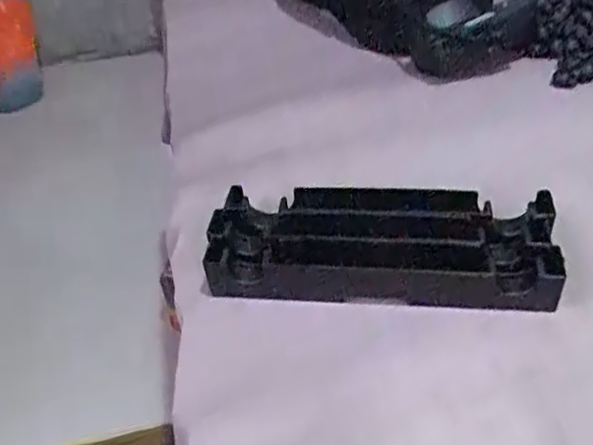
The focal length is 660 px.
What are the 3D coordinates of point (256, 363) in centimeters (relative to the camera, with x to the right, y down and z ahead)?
(-2.2, 7.6, 35.5)

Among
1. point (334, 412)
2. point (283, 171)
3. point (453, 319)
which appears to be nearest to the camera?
point (334, 412)

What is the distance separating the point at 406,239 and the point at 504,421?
11.2 cm

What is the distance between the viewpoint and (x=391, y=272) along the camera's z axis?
1.251 ft

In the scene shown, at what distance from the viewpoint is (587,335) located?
1.178ft

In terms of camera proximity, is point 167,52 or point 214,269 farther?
point 167,52

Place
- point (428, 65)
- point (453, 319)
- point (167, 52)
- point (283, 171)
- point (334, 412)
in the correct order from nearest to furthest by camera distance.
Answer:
point (334, 412) → point (453, 319) → point (283, 171) → point (428, 65) → point (167, 52)

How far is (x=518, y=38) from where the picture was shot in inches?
22.86

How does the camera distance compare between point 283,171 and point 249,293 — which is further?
point 283,171

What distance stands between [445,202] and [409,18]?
25.0 centimetres

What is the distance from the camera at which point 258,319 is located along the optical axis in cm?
38.3

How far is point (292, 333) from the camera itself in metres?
0.375

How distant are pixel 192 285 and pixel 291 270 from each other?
6.5cm

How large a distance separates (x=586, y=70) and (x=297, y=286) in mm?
329

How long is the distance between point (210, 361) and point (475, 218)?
0.571 feet

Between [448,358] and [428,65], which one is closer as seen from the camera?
[448,358]

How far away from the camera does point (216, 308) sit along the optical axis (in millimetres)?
395

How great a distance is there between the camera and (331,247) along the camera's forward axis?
0.392 metres

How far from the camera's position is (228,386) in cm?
34.5

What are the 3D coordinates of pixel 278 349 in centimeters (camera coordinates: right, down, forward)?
(-1.0, 6.9, 36.3)

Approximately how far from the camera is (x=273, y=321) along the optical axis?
38.2 cm

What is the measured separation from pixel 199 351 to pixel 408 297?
122 mm

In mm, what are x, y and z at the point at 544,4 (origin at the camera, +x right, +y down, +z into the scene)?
(220, -194, 597)
